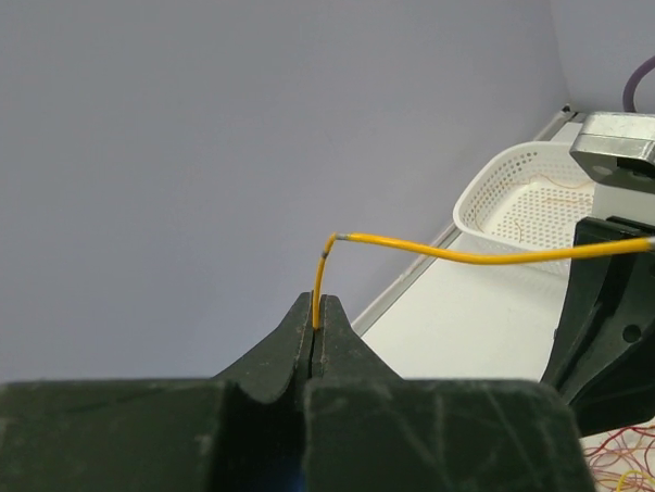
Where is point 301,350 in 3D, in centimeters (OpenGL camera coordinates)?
(-0.6, -2.3, -9.2)

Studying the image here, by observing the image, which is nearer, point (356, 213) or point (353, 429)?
point (353, 429)

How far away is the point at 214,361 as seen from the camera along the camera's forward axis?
2.321 feet

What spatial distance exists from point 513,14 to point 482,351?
24.24 inches

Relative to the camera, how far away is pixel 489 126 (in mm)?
849

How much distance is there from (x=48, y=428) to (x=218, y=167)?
23.65 inches

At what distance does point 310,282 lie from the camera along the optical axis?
755 mm

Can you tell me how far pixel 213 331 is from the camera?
687 mm

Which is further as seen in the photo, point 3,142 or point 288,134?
point 288,134

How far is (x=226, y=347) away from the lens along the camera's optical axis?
27.90 inches

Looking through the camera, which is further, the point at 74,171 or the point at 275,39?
the point at 275,39

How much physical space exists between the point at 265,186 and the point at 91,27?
11.20 inches

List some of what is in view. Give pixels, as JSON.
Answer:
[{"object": "yellow cable", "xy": [475, 256]}]

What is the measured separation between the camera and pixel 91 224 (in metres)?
0.54

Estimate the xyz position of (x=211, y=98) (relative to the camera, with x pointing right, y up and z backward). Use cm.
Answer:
(-15.3, 19.4, -56.5)

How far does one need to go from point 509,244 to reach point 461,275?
13.6 centimetres

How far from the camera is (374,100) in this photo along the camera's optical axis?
2.281ft

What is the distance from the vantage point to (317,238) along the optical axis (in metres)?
0.73
